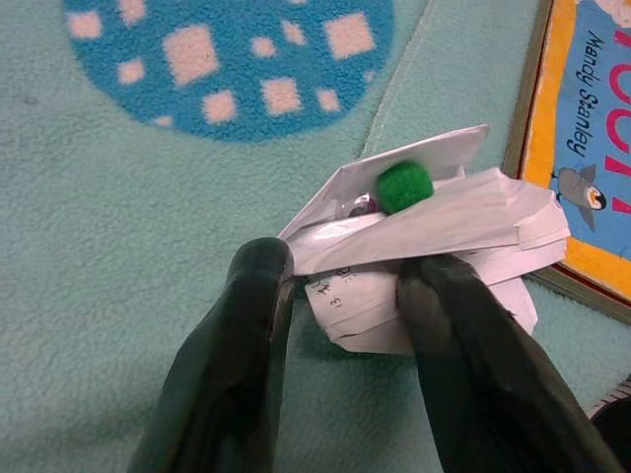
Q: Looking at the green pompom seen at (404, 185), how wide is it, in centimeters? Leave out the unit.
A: 1.7
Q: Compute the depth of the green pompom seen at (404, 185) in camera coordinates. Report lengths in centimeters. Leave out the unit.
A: 11.4
